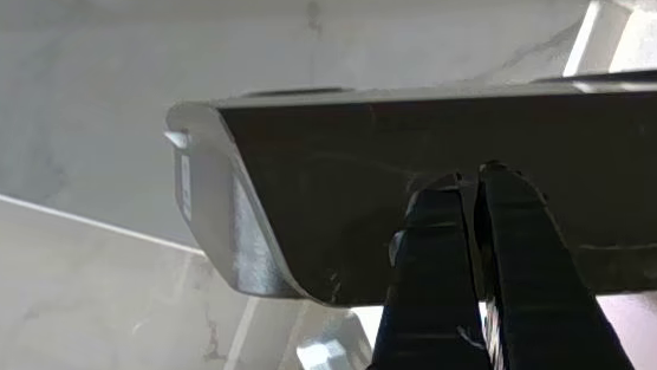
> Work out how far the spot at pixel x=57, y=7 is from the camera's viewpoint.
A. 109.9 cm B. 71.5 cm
B.
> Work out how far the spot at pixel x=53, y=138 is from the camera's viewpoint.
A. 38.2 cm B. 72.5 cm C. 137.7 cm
B.
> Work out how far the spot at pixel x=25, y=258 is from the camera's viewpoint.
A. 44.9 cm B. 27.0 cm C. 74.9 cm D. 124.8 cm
D.
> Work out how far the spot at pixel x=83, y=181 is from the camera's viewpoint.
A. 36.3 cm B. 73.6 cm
B.
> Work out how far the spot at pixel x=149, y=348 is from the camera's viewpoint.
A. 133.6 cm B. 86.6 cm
A.
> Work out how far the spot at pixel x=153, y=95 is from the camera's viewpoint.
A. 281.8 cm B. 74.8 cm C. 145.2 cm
B.
